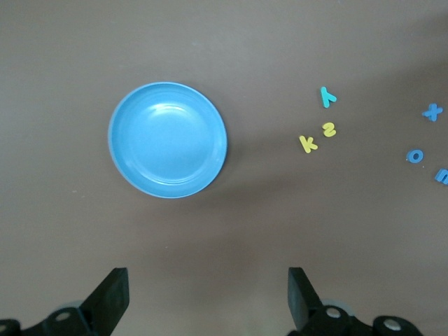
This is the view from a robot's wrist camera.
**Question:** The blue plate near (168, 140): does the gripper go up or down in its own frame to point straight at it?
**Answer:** Go up.

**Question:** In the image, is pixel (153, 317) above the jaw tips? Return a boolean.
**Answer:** False.

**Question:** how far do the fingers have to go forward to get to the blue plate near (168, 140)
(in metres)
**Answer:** Something like 0.317 metres.

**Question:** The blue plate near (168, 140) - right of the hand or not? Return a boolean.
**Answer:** false

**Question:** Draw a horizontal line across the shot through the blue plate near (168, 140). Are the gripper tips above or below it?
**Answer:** In the shot, the gripper tips are below the blue plate near (168, 140).

